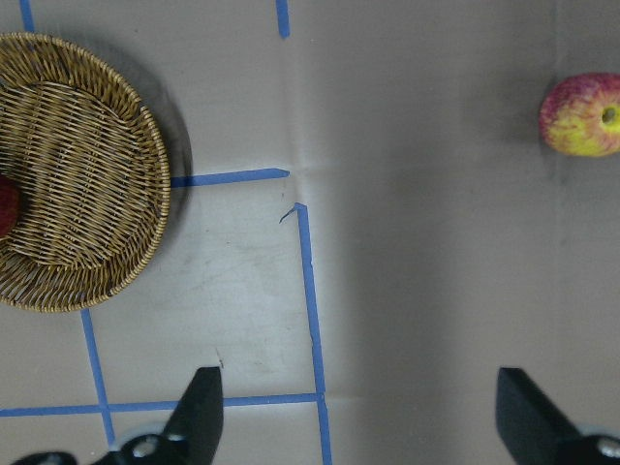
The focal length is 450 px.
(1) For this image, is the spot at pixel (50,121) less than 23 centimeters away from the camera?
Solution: no
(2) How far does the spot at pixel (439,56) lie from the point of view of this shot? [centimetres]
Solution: 39.5 centimeters
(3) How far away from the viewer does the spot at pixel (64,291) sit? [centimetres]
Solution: 43.2 centimeters
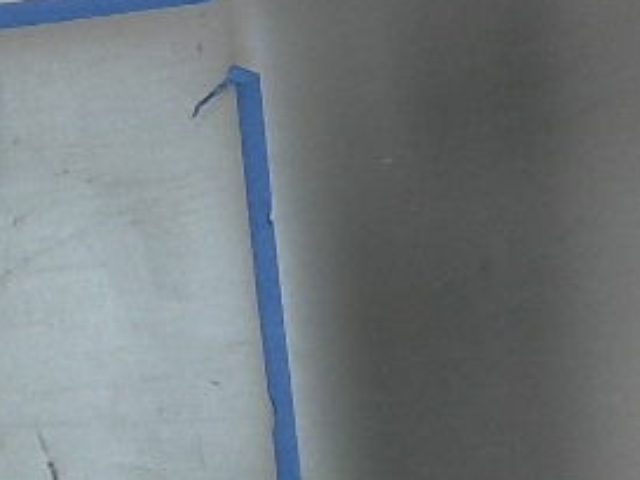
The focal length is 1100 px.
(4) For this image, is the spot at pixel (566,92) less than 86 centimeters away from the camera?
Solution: yes
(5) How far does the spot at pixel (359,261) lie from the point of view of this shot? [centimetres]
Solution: 44.0 centimeters
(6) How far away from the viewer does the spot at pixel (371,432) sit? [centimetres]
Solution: 45.6 centimeters
